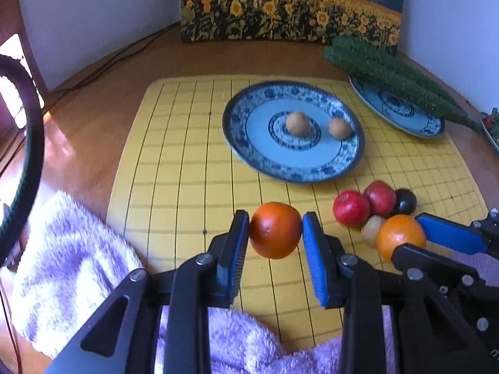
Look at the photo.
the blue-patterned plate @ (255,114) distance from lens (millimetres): 238
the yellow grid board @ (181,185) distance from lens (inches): 7.1
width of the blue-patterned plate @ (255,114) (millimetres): 146
